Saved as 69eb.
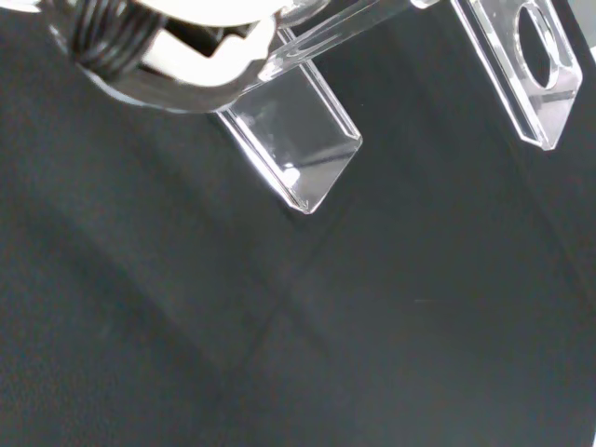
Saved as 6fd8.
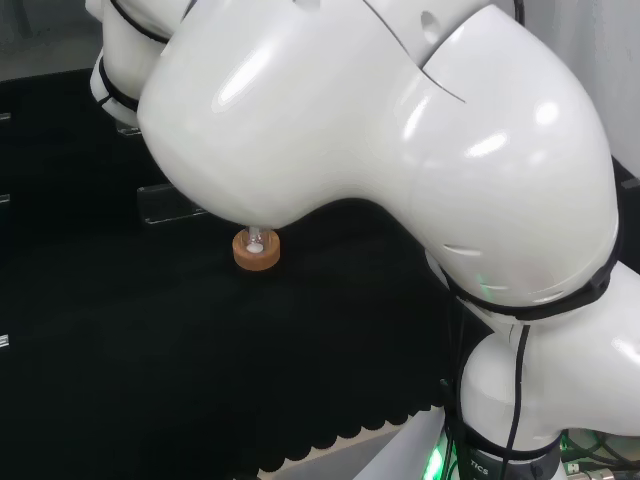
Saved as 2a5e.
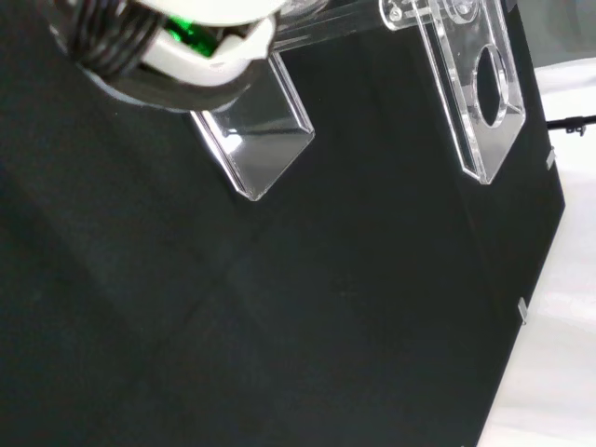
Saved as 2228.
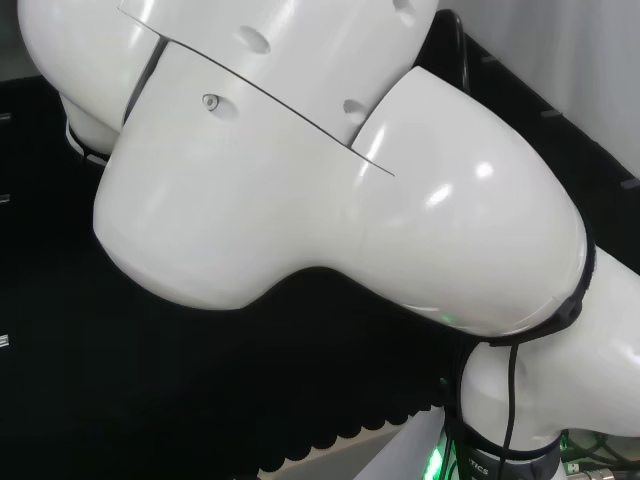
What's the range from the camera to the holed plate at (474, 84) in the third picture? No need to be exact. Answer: ~307 millimetres.
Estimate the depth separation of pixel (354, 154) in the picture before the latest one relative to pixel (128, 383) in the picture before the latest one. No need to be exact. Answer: ~174 millimetres.
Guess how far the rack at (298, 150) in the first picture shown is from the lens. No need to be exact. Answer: ~421 millimetres.
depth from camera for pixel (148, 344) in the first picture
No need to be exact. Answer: ~328 millimetres.
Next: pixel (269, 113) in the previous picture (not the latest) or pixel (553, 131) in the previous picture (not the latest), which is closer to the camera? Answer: Pixel (269, 113) in the previous picture (not the latest).
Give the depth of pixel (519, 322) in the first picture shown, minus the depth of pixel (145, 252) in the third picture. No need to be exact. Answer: 246 millimetres.
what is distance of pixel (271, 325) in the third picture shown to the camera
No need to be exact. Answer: ~452 millimetres.
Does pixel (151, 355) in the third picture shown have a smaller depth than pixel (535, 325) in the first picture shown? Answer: Yep.
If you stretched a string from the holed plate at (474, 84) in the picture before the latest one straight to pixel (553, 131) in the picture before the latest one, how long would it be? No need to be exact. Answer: ~888 millimetres.
